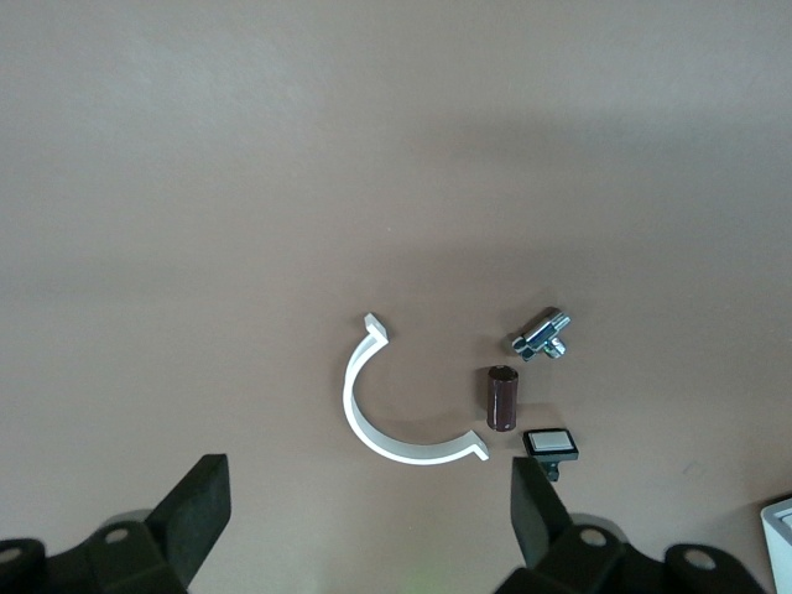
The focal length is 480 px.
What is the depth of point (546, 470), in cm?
51.2
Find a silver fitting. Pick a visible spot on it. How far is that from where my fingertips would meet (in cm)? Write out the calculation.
Where the fingertips would meet: pixel (369, 483), depth ~ 16.4 cm
Silver fitting: pixel (540, 339), depth ~ 45.6 cm
Ahead = object depth - fingertip depth = 45.6 - 16.4 = 29.2 cm
Right of the fingertips ~ 14.4 cm
Down from the fingertips ~ -2.7 cm
Straight-line distance = sqrt(ahead**2 + right**2 + down**2) = sqrt(29.2**2 + 14.4**2 + (-2.7)**2) = 32.7 cm
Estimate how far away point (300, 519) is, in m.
0.552
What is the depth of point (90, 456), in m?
0.508
